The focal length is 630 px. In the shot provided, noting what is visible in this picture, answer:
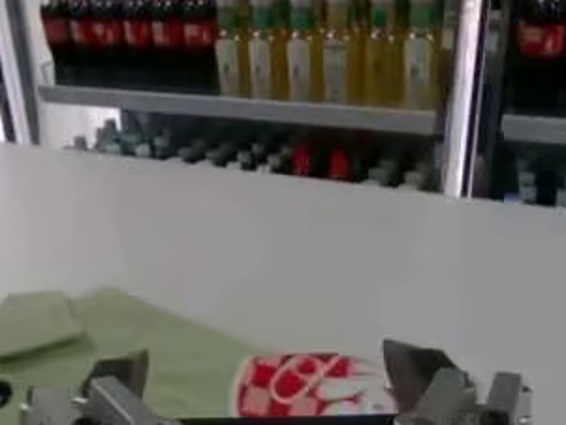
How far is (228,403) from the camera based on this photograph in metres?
0.347

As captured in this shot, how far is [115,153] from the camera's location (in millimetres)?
1381

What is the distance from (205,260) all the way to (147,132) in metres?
1.060

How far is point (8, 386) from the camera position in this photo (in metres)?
0.363

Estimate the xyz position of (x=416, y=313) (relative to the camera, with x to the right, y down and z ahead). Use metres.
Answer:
(0.090, 0.068, 0.425)

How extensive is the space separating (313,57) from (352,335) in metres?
0.829

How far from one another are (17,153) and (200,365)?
492mm

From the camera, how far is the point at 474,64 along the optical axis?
931 millimetres

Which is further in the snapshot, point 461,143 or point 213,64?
point 213,64

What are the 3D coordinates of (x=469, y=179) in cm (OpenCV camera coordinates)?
(29.6, -5.2, 101.2)

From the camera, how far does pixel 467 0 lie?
2.959 feet

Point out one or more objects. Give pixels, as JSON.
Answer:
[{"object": "logo", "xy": [307, 382]}]

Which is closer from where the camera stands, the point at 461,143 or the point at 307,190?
the point at 307,190

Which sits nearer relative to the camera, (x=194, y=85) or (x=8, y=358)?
(x=8, y=358)

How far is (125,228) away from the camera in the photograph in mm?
555

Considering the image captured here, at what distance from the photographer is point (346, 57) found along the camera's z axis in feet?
3.684

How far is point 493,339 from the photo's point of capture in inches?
15.57

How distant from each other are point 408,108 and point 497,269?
0.677m
